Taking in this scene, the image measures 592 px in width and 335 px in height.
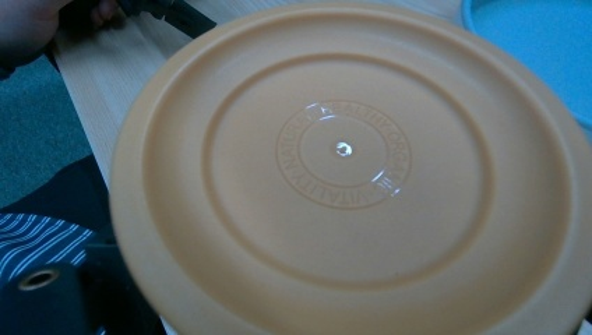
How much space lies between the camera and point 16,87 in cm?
116.4

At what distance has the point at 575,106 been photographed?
235mm

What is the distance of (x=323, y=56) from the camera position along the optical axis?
0.323 feet

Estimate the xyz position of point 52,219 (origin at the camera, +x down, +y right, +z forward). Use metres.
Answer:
(0.037, -0.172, 0.214)

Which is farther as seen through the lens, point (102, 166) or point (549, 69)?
point (549, 69)

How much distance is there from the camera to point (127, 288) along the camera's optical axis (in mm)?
62

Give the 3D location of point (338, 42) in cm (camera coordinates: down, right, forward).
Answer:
(-4.1, 1.4, 9.9)

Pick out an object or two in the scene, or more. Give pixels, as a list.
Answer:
- orange plate (341, 173)

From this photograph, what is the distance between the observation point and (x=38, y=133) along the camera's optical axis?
1043mm

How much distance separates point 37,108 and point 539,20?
1442mm

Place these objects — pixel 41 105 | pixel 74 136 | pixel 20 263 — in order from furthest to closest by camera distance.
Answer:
pixel 41 105 > pixel 74 136 > pixel 20 263

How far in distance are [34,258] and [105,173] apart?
2.70 inches

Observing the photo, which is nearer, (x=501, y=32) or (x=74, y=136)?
(x=501, y=32)

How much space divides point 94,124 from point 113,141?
26 millimetres

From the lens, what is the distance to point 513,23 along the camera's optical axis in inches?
11.38

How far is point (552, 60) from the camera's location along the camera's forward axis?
0.862ft

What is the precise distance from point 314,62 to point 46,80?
4.928 ft

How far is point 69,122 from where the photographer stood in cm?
106.9
